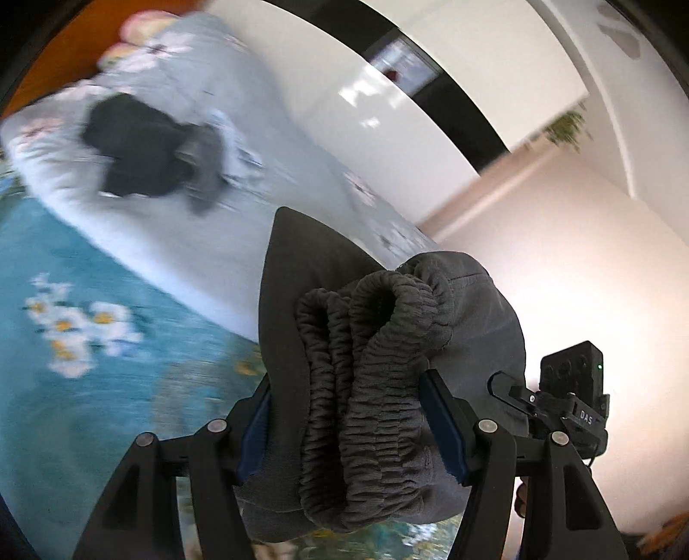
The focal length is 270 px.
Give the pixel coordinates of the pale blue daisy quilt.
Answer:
(224, 190)

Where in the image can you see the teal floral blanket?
(82,388)

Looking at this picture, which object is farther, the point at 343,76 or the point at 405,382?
the point at 343,76

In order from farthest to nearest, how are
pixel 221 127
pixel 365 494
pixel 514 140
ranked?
1. pixel 514 140
2. pixel 221 127
3. pixel 365 494

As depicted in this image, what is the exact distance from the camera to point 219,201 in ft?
1.605

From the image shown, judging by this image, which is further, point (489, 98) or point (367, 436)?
point (489, 98)

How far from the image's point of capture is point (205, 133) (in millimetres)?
378

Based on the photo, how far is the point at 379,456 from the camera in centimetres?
10.6

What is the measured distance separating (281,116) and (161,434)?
122.8 cm

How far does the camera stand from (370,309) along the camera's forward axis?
12.5 cm

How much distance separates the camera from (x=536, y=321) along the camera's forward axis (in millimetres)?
1581

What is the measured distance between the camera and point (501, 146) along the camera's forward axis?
132.1 centimetres

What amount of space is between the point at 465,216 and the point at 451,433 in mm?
2878

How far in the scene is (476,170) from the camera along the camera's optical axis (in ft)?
4.863

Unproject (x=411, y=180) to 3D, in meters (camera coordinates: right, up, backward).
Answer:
(0.418, 0.809, -1.584)

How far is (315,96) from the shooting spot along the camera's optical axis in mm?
1160

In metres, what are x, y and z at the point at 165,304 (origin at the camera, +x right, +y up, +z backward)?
(-0.291, -0.003, -0.349)

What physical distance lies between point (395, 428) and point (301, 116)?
163.6 cm

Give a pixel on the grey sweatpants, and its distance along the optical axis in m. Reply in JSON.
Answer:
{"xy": [379, 371], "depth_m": 0.114}

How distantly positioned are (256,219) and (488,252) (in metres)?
2.202
